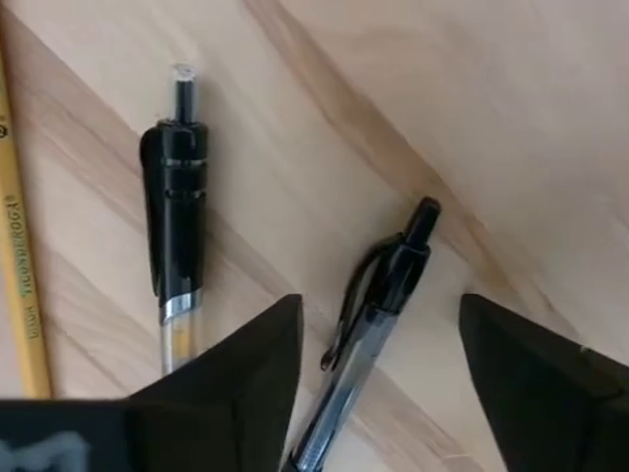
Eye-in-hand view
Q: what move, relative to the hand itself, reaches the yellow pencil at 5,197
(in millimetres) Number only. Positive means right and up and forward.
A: [-75, 35, -18]
